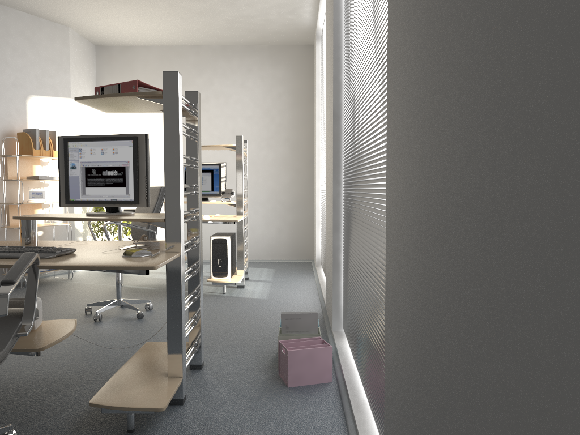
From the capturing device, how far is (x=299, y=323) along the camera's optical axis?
9.47ft

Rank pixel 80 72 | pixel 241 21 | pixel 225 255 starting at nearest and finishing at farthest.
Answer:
pixel 225 255 < pixel 241 21 < pixel 80 72

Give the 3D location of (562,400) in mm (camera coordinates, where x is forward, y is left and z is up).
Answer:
(471, -255, -172)

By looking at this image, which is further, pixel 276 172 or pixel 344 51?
pixel 276 172

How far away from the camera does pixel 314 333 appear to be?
2.89m

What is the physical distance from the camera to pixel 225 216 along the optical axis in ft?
17.8

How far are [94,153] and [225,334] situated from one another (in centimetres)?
159

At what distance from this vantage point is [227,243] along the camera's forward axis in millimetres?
4905

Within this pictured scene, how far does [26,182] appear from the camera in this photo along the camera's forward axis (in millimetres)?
5654

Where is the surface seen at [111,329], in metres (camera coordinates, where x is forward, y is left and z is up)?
(3.67, 1.30, -0.82)

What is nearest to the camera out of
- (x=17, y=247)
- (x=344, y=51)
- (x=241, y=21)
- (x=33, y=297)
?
(x=33, y=297)

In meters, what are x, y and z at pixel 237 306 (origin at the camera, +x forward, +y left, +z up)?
(4.40, 0.46, -0.78)

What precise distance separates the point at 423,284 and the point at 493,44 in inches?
19.4

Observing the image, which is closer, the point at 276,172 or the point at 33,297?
the point at 33,297

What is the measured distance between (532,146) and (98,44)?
7290 millimetres

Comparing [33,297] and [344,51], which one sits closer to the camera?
[33,297]

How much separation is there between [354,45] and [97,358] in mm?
2358

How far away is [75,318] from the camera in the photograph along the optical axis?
401 cm

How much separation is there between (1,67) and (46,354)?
3676 mm

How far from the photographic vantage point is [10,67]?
546 cm

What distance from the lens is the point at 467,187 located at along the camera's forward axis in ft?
2.40

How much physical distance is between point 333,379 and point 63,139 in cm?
191

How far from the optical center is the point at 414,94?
3.45ft
